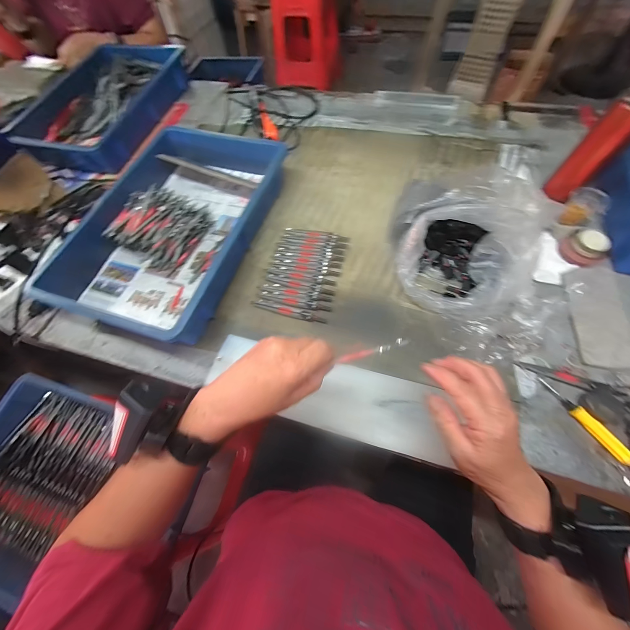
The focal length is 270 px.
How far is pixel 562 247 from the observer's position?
1.474ft

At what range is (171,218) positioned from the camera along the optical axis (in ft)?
1.616

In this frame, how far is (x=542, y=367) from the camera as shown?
1.225 ft

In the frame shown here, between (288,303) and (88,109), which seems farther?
(88,109)

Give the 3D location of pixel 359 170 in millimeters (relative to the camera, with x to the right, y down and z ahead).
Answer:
(96, -314, 578)

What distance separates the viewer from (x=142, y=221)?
1.596ft

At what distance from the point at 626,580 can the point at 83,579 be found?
1.263 feet

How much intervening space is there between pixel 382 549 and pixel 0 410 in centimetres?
71.2

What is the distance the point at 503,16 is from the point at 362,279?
1146 mm

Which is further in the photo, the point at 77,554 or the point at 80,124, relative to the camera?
the point at 80,124

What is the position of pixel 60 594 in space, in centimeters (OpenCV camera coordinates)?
(-18.3, 20.1, 19.2)

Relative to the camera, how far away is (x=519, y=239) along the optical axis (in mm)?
392

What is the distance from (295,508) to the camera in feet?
1.111

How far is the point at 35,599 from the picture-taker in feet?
0.636

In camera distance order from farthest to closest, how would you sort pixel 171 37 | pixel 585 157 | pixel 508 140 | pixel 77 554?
pixel 171 37
pixel 508 140
pixel 585 157
pixel 77 554

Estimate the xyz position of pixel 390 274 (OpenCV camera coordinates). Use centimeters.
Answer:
(12.9, -6.9, 45.9)

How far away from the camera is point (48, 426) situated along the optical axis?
0.533 metres

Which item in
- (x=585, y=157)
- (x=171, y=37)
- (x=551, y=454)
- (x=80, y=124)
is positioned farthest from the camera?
(x=171, y=37)

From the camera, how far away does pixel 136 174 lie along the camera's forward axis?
541 millimetres

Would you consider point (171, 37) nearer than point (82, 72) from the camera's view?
No

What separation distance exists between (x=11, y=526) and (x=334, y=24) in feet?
8.473

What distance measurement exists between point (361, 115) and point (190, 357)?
681mm

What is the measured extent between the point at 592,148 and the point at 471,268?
25.9 cm
